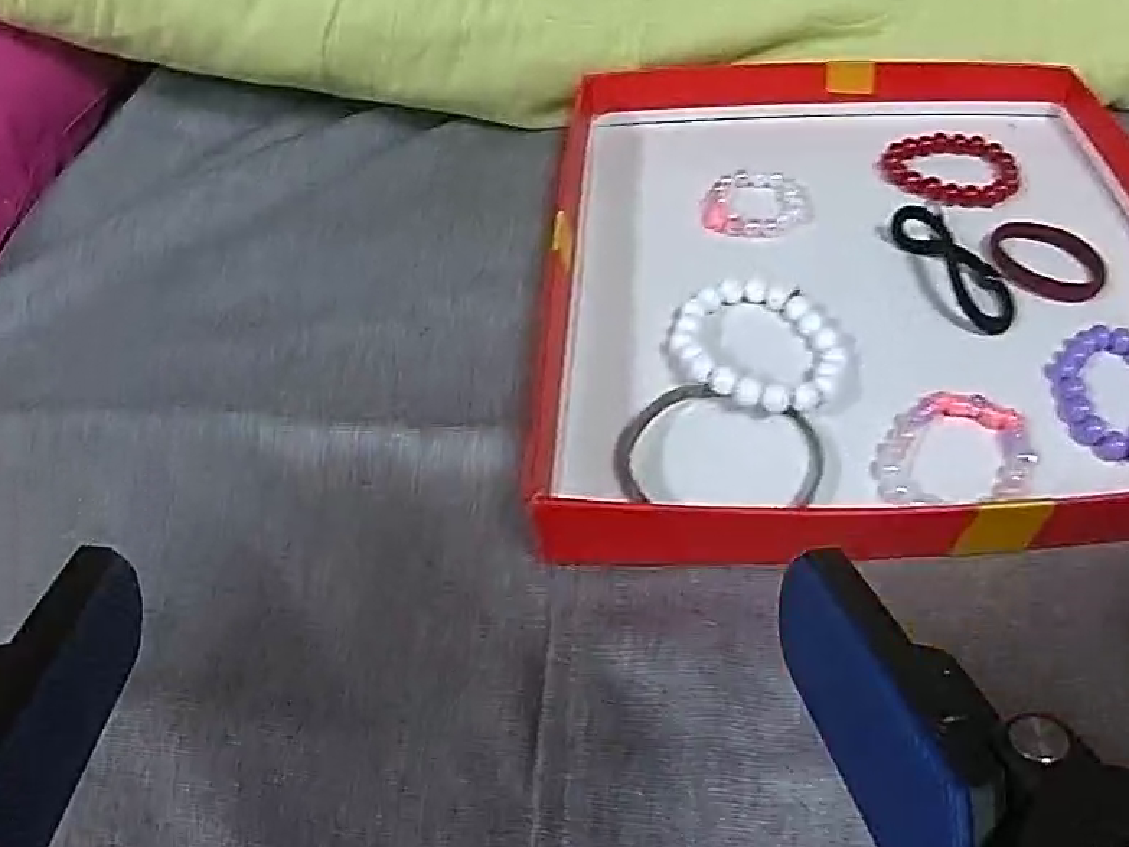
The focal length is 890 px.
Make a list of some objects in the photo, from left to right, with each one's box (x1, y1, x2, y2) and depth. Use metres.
- white bead bracelet: [665, 278, 846, 414], 0.292 m
- dark red bracelet: [878, 133, 1022, 208], 0.360 m
- black hair tie: [888, 205, 1017, 336], 0.297 m

